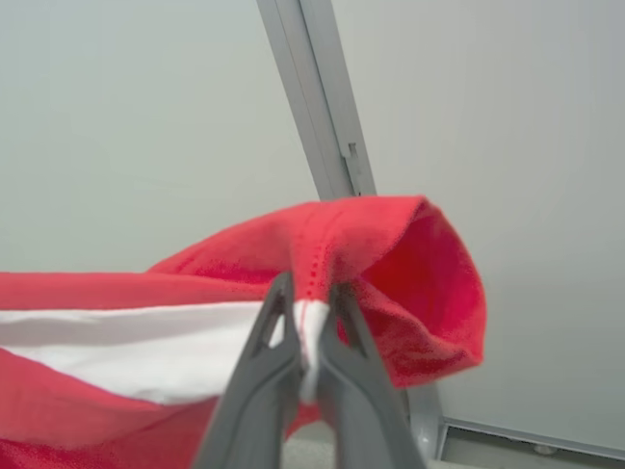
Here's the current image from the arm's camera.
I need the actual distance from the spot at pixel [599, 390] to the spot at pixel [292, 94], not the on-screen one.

A straight line from the spot at pixel [599, 390] to the spot at pixel [292, 94] would be 0.490 meters long.

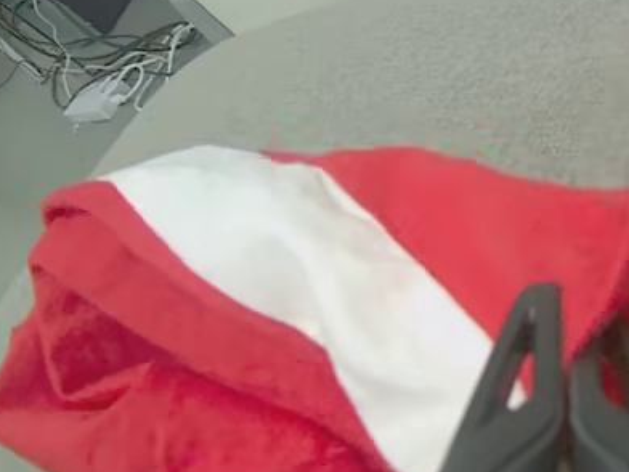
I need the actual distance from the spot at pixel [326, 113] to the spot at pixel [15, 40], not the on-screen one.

A straight line from the spot at pixel [326, 113] to the spot at pixel [15, 40] would be 2.039 meters long.

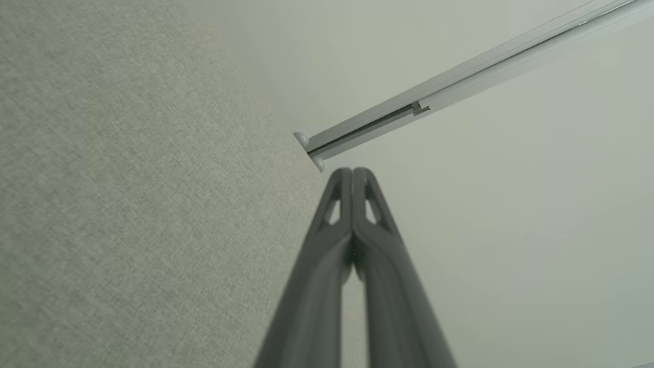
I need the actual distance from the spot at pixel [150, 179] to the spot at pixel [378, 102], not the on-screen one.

A straight line from the spot at pixel [150, 179] to the spot at pixel [378, 102] would be 0.544 meters long.

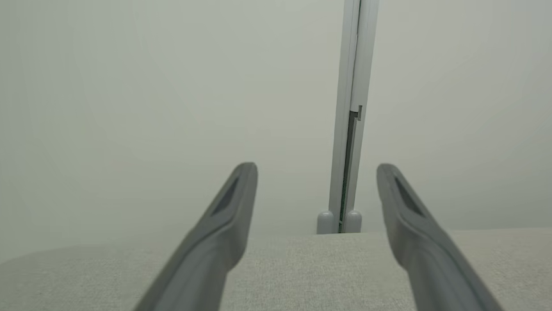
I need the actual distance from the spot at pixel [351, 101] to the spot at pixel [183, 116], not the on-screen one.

A straight line from the spot at pixel [351, 101] to the spot at pixel [183, 116] would be 0.362 meters long.

